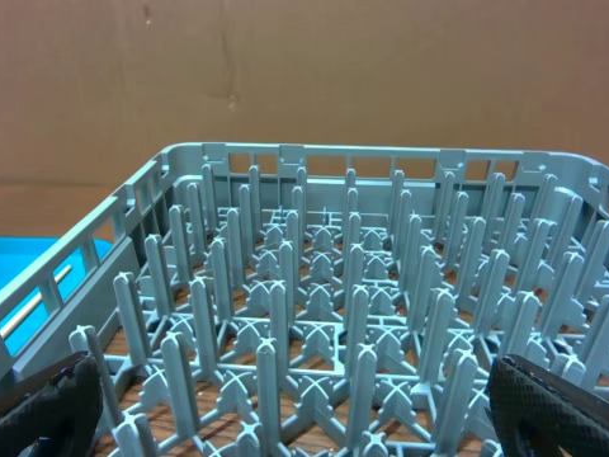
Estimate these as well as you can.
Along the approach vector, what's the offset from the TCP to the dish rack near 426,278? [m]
0.196
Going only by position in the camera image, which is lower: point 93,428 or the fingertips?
point 93,428
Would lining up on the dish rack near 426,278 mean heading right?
yes
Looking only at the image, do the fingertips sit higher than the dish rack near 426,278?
no
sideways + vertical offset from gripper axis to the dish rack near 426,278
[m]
0.099 right, 0.094 down
